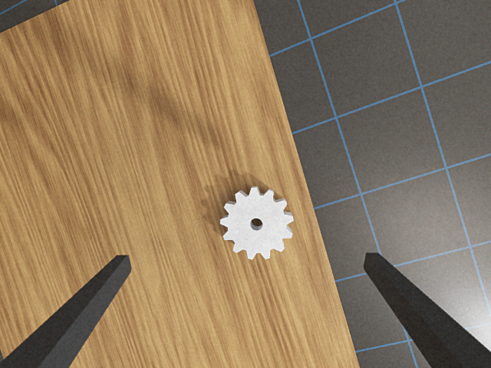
Query: Tell me how much farther the gripper must advance to line up with the gear.
A: 0.047 m
B: 0.030 m
C: 0.073 m
Result: A
Query: Tell me how much farther the gripper must advance to line up with the spot at pixel (180,282).
A: 0.053 m
B: 0.026 m
Result: A
Query: Tell me how much farther the gripper must advance to line up with the spot at pixel (44,192).
A: 0.148 m
B: 0.084 m
Result: B
Query: Tell me how much farther the gripper must advance to line up with the spot at pixel (67,59).
A: 0.152 m
B: 0.106 m
Result: B
Query: What's the horizontal offset of the gear from the tool tip in this view?
Result: Right 0.004 m.
Query: pointing at the spot at pixel (44,192): required horizontal and vertical move
A: left 0.162 m / up 0.000 m
B: right 0.162 m / up 0.000 m
Result: A
Query: Work out whether, in its camera frame, the gripper shifts up or down to point straight at the spot at pixel (67,59).
A: up
B: down
Result: A
